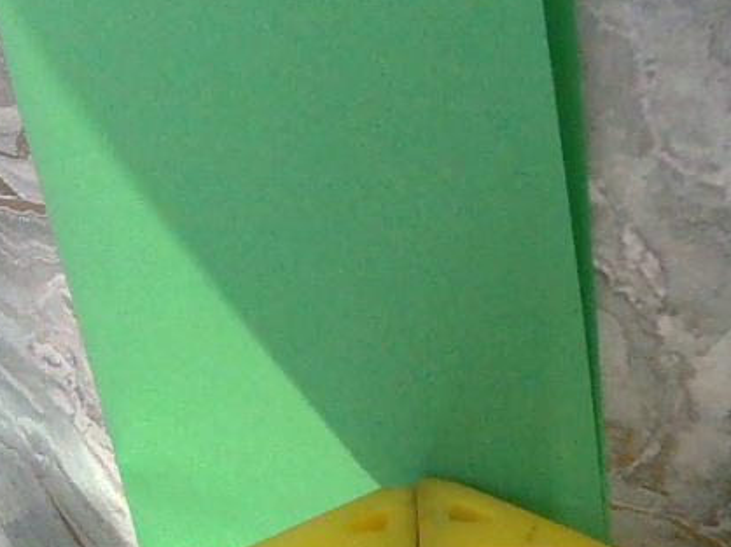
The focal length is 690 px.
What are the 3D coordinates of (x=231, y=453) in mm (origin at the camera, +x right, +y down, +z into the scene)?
(-22, 30, 118)

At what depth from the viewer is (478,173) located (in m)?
0.077

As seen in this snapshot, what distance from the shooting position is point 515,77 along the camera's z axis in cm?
7.2

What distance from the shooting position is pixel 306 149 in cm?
9.2

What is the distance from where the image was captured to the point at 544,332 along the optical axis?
77mm

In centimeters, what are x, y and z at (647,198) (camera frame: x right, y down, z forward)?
(2.9, -0.8, 6.7)

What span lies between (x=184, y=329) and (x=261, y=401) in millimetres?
20

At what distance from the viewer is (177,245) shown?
11.4 cm

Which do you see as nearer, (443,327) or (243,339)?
(443,327)

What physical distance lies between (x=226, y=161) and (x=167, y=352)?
0.129ft

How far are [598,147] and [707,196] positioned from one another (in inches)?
0.47

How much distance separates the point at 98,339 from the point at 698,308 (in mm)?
110

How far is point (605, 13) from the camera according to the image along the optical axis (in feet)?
0.216

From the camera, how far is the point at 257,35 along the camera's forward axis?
0.303 feet

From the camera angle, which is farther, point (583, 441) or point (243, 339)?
point (243, 339)

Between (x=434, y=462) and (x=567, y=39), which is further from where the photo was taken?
(x=434, y=462)

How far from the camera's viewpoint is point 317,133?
0.090 metres
